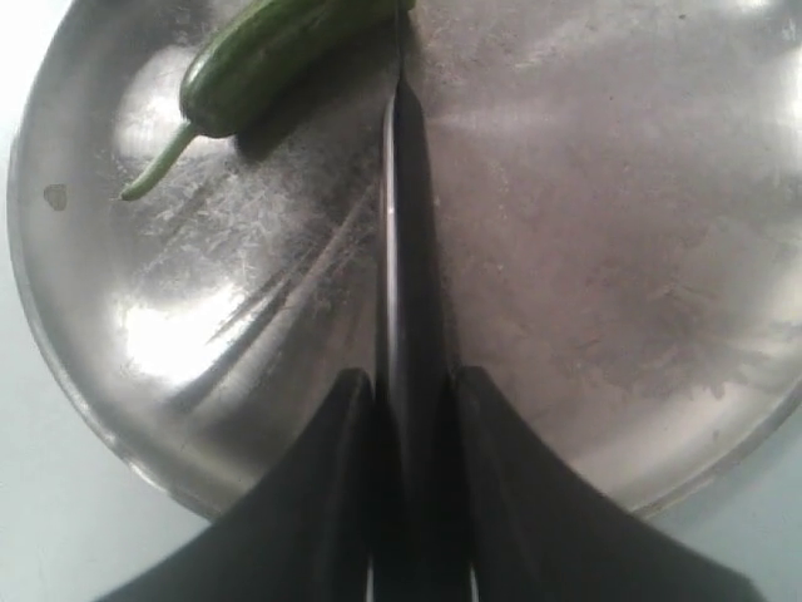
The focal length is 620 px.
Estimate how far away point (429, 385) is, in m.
0.116
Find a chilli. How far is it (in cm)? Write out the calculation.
Pixel: (271, 57)
Edge pixels: (219, 32), (271, 104)
Span in the image = sqrt((271 - 219)^2 + (104 - 32)^2) = 89 px
Physical span ≈ 2.5 cm
Depth = focal length * physical span / span in the image = 620 * 2.5 / 89 = 17.4 cm
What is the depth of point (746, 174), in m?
0.179
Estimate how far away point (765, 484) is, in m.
0.155
